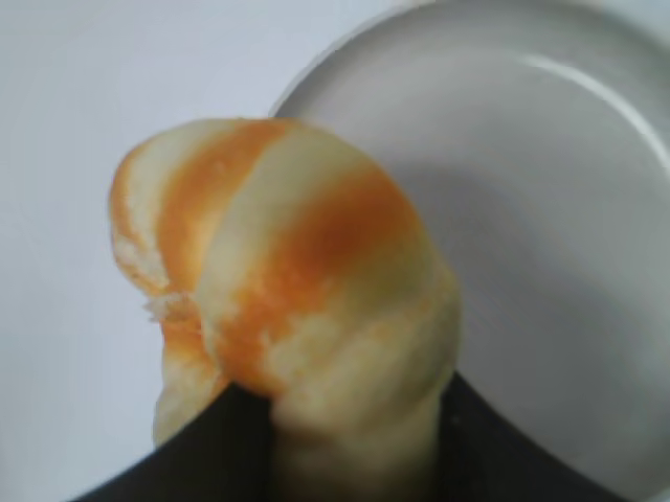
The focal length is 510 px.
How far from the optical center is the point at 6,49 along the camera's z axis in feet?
0.838

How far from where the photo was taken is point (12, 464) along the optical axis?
9.54 inches

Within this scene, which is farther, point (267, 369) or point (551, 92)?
point (551, 92)

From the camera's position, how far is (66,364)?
0.243 m

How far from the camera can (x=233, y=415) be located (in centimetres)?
8.2

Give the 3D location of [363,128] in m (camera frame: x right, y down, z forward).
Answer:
(0.011, -0.048, 0.225)

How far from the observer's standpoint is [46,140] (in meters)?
0.251

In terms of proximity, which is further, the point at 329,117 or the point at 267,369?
the point at 329,117

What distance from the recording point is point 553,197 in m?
0.212

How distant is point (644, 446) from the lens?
0.202 metres

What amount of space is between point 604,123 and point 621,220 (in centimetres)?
4.0

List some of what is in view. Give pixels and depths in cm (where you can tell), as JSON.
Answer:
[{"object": "croissant", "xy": [292, 282]}, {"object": "beige-grey plate", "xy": [543, 208], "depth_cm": 21.2}]

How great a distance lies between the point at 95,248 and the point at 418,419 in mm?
208

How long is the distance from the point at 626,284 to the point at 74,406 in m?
0.247

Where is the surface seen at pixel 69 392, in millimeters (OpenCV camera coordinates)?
(-125, 73, 242)

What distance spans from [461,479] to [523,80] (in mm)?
188

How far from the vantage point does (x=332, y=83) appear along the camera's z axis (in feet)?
0.748
